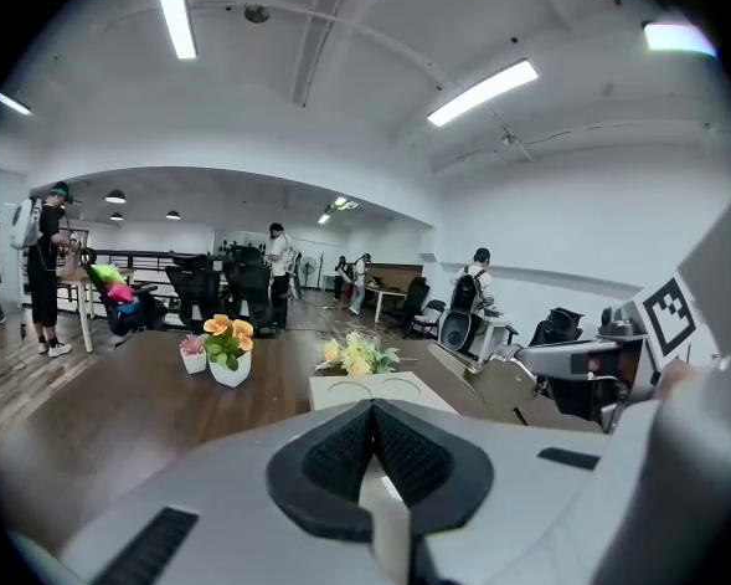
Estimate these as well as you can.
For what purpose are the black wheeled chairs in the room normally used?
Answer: They are normally used for sitting at a desk or table.
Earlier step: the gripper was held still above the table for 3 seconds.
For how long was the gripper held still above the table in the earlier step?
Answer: 3 seconds
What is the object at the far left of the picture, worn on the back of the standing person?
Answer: A white backpack
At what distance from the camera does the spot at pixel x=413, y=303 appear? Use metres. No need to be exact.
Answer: 3.4 metres
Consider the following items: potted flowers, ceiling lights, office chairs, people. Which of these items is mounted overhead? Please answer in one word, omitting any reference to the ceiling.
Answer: Lights
